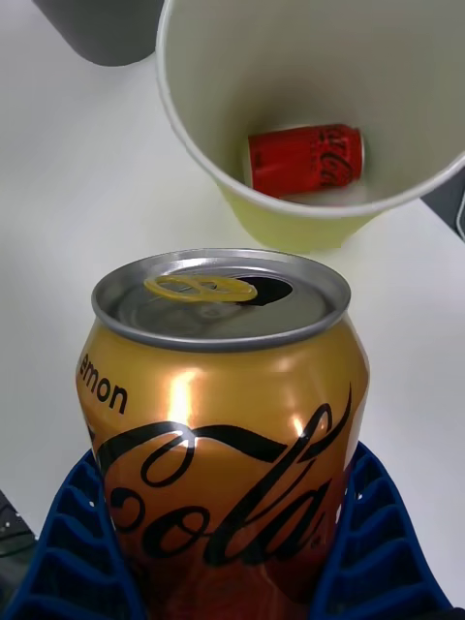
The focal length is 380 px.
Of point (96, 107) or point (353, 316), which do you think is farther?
point (96, 107)

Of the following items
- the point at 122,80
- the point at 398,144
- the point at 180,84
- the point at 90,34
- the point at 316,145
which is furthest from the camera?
the point at 122,80

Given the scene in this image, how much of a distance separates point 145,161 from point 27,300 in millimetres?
228

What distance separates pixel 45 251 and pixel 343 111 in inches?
15.17

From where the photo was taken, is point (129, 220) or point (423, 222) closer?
point (423, 222)

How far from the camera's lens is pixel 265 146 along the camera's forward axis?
39.6cm

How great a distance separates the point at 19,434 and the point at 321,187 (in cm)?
45.8

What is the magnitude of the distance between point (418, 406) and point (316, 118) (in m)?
0.34

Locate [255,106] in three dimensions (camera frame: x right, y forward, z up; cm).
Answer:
(2.7, 38.7, 21.2)

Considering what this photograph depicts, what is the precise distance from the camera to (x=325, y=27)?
31.3 cm

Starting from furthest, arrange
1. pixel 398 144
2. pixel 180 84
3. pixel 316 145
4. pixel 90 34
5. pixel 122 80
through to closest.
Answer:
pixel 122 80 → pixel 90 34 → pixel 316 145 → pixel 398 144 → pixel 180 84

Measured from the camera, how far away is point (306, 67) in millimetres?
357

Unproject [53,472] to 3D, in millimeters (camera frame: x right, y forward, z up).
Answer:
(-210, 452, -191)

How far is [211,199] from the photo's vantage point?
0.46 meters

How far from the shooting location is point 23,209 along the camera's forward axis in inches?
19.07

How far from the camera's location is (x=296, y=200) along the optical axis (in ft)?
1.41

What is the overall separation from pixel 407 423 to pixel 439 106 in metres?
0.31

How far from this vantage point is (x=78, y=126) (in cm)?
48.6

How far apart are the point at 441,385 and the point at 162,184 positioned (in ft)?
1.30

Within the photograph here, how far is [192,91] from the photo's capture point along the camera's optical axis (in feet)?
0.91

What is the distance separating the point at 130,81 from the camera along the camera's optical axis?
0.48 metres

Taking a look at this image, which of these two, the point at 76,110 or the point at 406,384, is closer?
the point at 406,384

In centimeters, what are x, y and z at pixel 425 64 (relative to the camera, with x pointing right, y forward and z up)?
(15.1, 28.8, 19.1)
